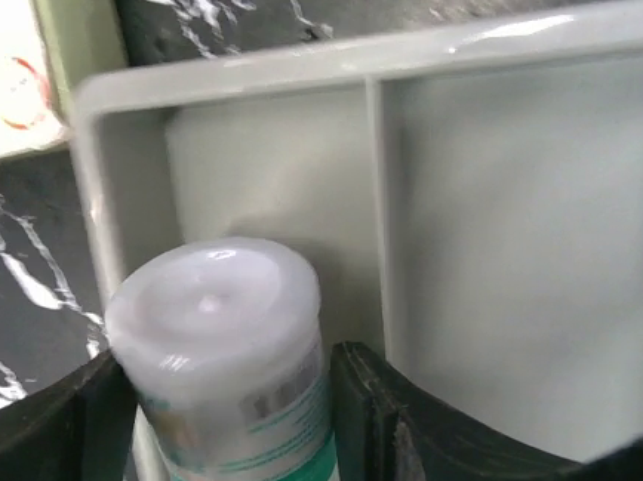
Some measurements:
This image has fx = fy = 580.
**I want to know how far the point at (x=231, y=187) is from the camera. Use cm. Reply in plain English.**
Somewhere near 16.5 cm.

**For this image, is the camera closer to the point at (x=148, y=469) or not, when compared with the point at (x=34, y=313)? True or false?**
true

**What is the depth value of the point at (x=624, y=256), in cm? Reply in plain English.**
Roughly 14.5 cm from the viewpoint.

